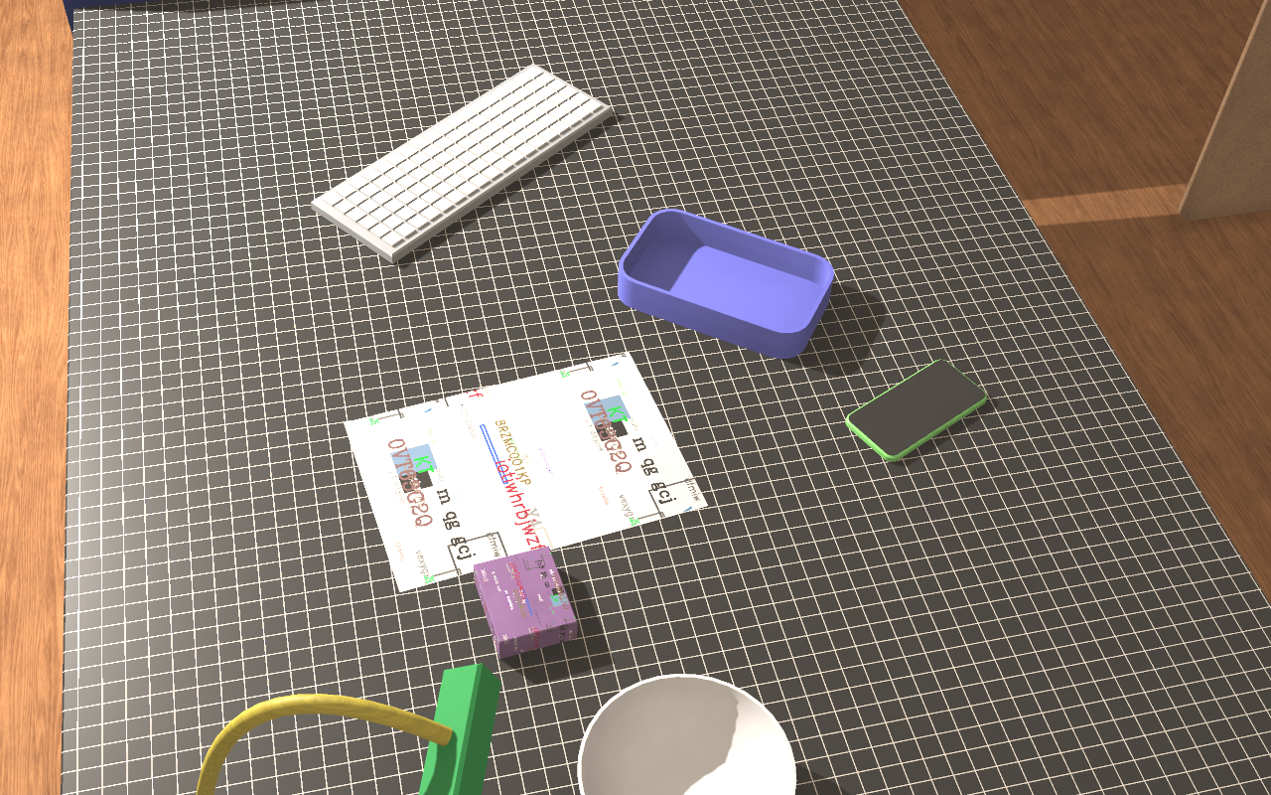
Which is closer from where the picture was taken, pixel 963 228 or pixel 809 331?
pixel 809 331

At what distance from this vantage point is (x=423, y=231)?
1617 millimetres

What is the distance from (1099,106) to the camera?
284.7cm

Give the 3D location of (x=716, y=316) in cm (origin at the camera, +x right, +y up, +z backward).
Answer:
(8.3, 8.3, -152.5)

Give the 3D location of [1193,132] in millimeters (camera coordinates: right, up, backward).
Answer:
(1050, 498, -2805)

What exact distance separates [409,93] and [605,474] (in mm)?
632

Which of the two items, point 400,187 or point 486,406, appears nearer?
point 486,406

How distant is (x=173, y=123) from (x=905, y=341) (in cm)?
88.3

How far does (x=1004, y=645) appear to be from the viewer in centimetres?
131.0

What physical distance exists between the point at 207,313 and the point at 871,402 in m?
0.686

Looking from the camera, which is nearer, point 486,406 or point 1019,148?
point 486,406

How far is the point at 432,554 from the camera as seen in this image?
1349 mm

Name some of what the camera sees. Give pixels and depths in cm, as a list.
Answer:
- phone [916,409]: 148.1 cm
- keyboard [460,162]: 169.2 cm

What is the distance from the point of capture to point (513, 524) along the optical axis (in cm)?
137.5

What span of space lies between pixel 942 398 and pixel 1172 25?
1.898 m

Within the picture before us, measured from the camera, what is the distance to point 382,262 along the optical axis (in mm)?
1601

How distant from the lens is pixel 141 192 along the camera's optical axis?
1660 millimetres

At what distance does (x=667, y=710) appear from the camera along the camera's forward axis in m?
1.226
